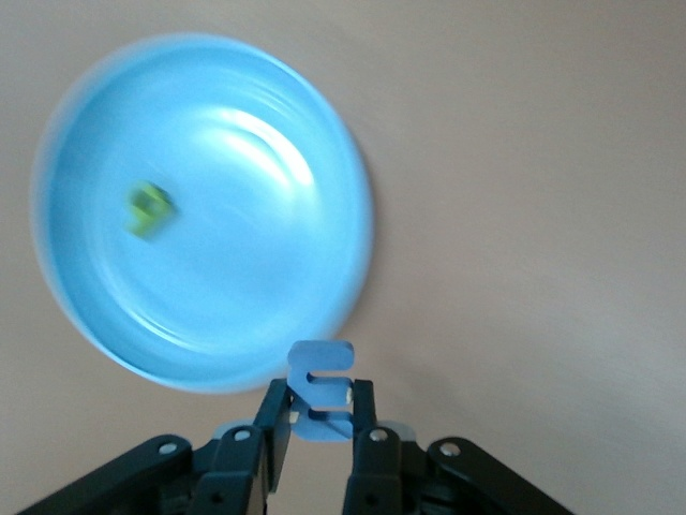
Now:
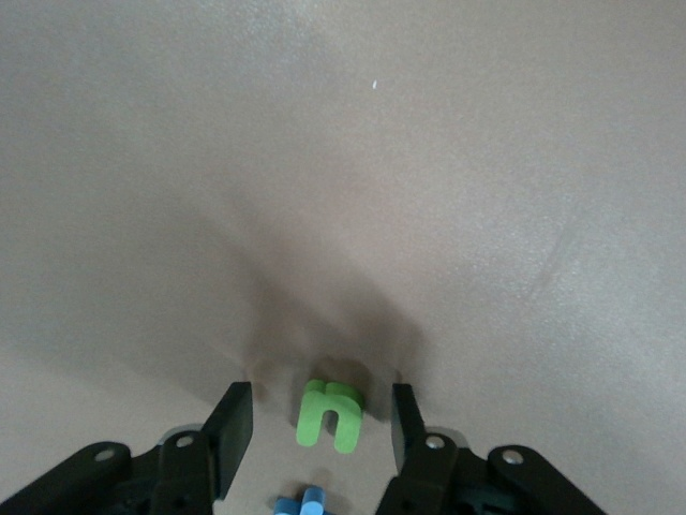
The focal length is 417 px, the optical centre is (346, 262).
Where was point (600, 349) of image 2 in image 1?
out of view
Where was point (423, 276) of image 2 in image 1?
out of view
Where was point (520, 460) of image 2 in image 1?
on the gripper
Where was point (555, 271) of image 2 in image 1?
out of view
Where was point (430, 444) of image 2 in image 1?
on the gripper
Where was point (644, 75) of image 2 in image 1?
out of view
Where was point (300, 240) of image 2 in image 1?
out of view
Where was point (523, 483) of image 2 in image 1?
on the gripper
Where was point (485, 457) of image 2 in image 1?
on the gripper
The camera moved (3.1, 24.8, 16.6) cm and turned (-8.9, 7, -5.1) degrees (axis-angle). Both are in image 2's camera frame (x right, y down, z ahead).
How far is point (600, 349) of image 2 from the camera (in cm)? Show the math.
Match in image 1: out of view, so can't triangulate
Estimated depth ≈ 15.1 cm
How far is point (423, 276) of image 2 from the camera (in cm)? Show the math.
Match in image 1: out of view, so can't triangulate
Estimated depth ≈ 14.6 cm
